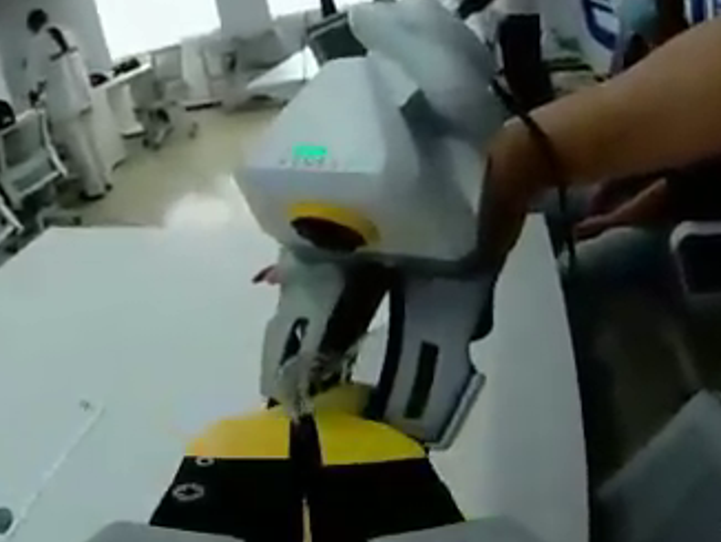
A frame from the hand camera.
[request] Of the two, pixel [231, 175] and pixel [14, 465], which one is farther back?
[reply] pixel [231, 175]
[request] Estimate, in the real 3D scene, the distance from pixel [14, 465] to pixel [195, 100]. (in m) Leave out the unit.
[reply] 4.83
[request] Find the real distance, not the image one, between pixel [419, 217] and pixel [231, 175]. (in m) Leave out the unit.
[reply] 3.37
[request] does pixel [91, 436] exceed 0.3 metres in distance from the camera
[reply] yes
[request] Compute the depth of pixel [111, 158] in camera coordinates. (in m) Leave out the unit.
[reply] 3.77
